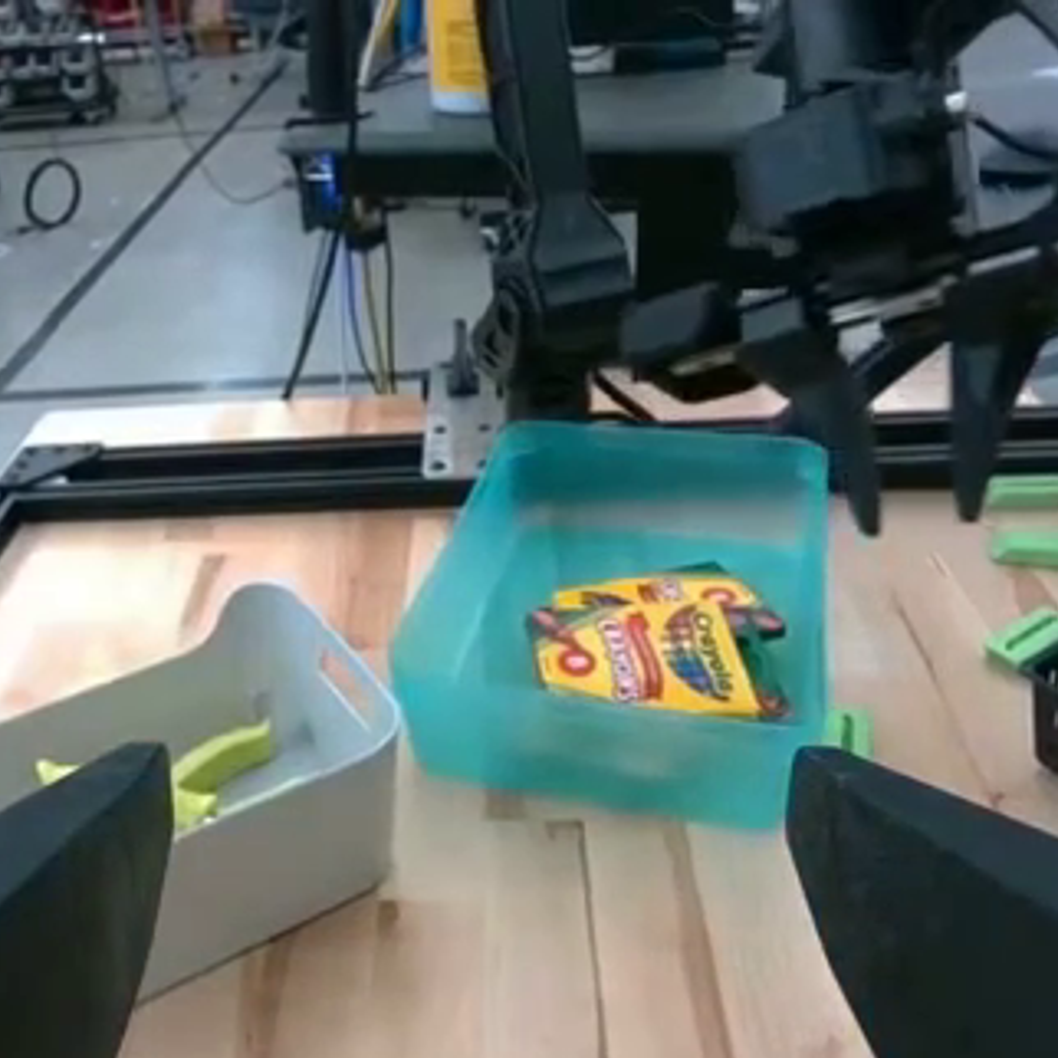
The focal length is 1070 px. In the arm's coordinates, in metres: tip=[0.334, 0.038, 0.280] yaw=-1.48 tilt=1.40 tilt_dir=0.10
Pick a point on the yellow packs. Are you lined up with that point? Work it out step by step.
Yellow packs: pixel (655, 642)
Spot straight below the gripper: below the picture
Error right in the picture ≈ 0.103 m
Error up in the picture ≈ 0.353 m
Picture right, in the arm's axes = (cos(yaw), sin(yaw)) = (cos(-1.48), sin(-1.48)) = (0.091, -0.996)
Picture up, in the arm's axes = (-sin(yaw), cos(yaw)) = (0.996, 0.091)
Move = error right * picture right + error up * picture up = 0.103 * (0.091, -0.996) + 0.353 * (0.996, 0.091) = (0.361, -0.070) m
Target = tip + move = (0.334, 0.038) + (0.361, -0.070) = (0.695, -0.032) m
Length of the move = sqrt(0.361^2 + (-0.070)^2) = 0.368 m
Lined up (within 0.02 m)? 0.368 >= 0.02, so no
